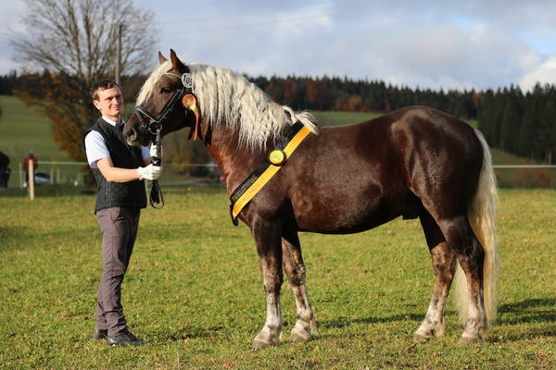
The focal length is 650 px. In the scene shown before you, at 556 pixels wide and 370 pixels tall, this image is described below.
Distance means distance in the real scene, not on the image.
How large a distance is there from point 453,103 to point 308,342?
52.3 m

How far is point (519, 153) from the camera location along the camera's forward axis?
1556 inches

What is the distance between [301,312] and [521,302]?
293 centimetres

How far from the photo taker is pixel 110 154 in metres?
5.51

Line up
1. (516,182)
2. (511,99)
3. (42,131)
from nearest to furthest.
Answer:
(516,182) < (511,99) < (42,131)

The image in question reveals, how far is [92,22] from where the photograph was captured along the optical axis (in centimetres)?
3434

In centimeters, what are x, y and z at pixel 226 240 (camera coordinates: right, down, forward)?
(-103, 110, 1312)

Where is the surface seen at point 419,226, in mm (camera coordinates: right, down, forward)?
(3262, 952, 15109)

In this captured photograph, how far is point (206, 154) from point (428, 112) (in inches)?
1944

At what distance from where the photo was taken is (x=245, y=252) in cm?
1149

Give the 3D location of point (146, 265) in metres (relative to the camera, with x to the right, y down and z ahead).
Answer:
(-2.07, 1.27, 10.35)

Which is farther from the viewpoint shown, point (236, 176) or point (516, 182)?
point (516, 182)

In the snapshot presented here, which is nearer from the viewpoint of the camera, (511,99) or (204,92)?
(204,92)

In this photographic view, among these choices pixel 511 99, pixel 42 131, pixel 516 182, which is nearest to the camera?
pixel 516 182

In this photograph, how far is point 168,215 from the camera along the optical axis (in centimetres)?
1814

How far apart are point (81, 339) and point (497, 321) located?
3.87 metres

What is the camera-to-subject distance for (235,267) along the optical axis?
9.90m

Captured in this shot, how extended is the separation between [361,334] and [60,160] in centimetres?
5454

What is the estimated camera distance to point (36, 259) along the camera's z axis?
10.9 meters

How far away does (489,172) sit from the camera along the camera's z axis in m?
5.45

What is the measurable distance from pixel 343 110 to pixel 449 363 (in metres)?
48.3

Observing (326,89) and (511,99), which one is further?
(326,89)

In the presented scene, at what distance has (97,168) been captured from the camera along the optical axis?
5.56m
